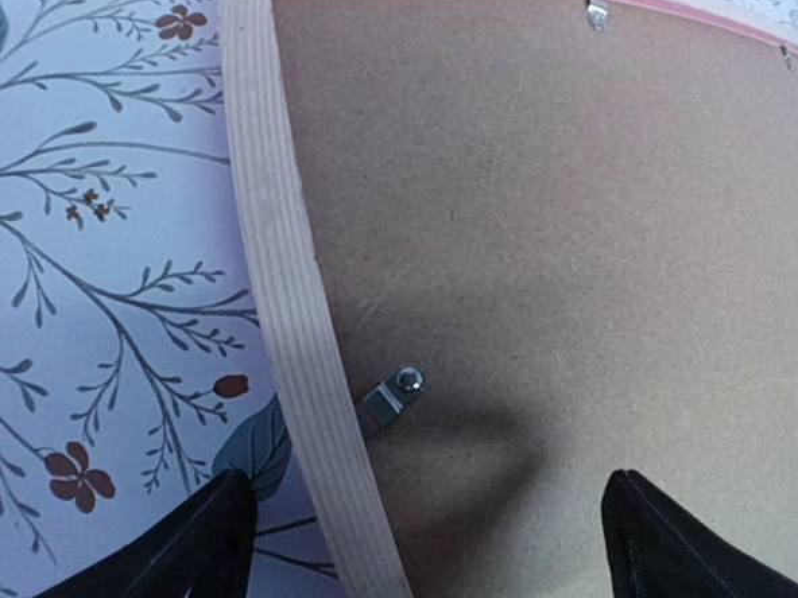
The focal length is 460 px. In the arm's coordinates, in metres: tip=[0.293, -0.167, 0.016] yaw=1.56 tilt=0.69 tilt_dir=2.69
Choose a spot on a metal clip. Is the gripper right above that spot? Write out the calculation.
Metal clip: pixel (384, 403)
Where the gripper would land: (409, 483)
Offset right in the picture ≈ -0.006 m
Offset up in the picture ≈ 0.021 m
Picture right, in the arm's axes = (cos(yaw), sin(yaw)) = (cos(1.56), sin(1.56)) = (0.011, 1.000)
Picture up, in the arm's axes = (-sin(yaw), cos(yaw)) = (-1.000, 0.011)
Move = offset right * picture right + offset up * picture up = -0.006 * (0.011, 1.000) + 0.021 * (-1.000, 0.011) = (-0.021, -0.006) m
Goal = tip + move = (0.293, -0.167) + (-0.021, -0.006) = (0.272, -0.173) m
Distance to move = sqrt((-0.021)^2 + (-0.006)^2) = 0.022 m
Lined up (within 0.02 m)? 0.022 >= 0.02, so no
